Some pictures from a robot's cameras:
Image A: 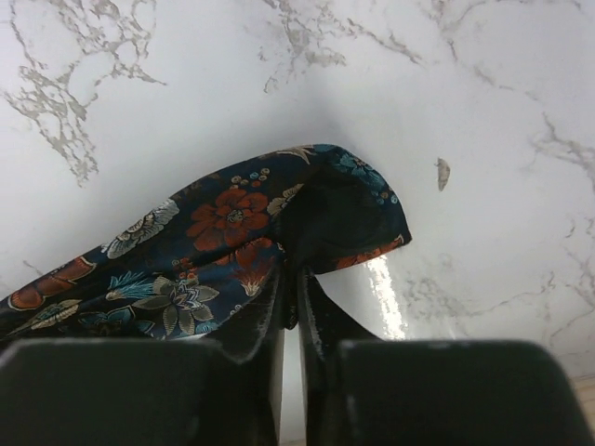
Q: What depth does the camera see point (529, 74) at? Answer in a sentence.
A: From where the picture was taken, point (529, 74) is about 137 mm away.
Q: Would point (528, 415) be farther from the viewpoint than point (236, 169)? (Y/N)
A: N.
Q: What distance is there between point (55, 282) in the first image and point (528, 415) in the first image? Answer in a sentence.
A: As the crow flies, point (55, 282) in the first image to point (528, 415) in the first image is 175 mm.
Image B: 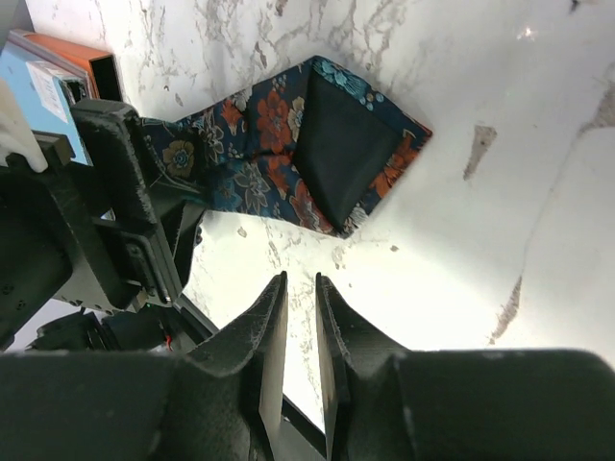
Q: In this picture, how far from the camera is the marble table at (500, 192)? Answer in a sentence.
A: In camera coordinates, the marble table at (500, 192) has a depth of 130 mm.
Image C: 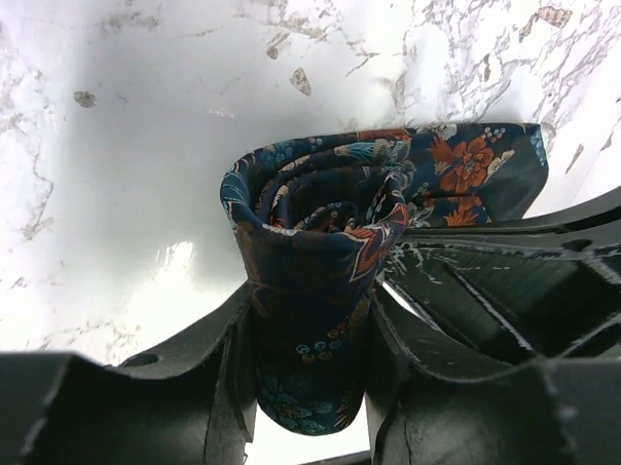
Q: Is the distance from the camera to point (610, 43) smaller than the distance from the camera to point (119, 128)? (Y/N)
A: N.
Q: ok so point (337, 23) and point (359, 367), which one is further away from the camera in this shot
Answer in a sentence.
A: Given point (337, 23) and point (359, 367), the farther one from the lens is point (337, 23).
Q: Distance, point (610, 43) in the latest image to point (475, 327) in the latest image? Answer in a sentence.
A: The distance from point (610, 43) in the latest image to point (475, 327) in the latest image is 201 mm.
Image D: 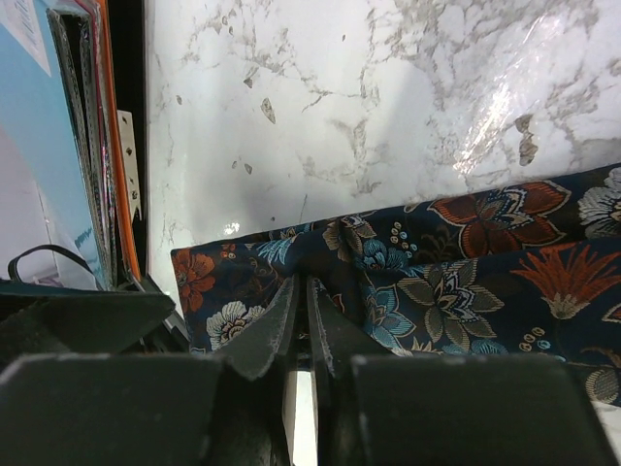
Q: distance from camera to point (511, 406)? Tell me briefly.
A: Point (511, 406) sits 32 mm from the camera.
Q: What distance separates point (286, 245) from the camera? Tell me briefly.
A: The distance from the camera to point (286, 245) is 145 mm.
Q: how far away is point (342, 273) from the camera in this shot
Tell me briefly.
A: Point (342, 273) lies at roughly 141 mm from the camera.
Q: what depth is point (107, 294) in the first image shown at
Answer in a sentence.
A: In camera coordinates, point (107, 294) in the first image shown has a depth of 157 mm.
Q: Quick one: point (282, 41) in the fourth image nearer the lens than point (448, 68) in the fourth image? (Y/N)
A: N.
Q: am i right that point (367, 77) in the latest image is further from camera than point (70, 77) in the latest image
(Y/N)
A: N.
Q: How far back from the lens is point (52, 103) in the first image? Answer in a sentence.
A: The camera sees point (52, 103) in the first image at a depth of 150 mm.
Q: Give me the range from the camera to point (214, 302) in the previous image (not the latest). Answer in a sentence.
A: In camera coordinates, point (214, 302) in the previous image (not the latest) has a depth of 177 mm.
